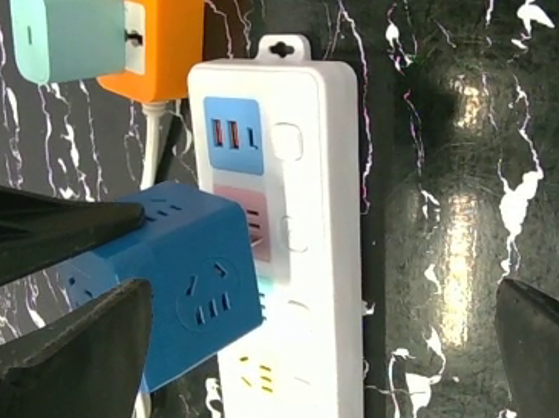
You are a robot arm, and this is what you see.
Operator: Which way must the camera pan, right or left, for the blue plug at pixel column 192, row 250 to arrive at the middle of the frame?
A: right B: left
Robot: B
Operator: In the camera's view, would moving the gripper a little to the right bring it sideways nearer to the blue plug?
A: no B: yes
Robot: A
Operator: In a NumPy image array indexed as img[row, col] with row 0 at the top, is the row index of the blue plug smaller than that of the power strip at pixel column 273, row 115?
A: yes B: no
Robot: B
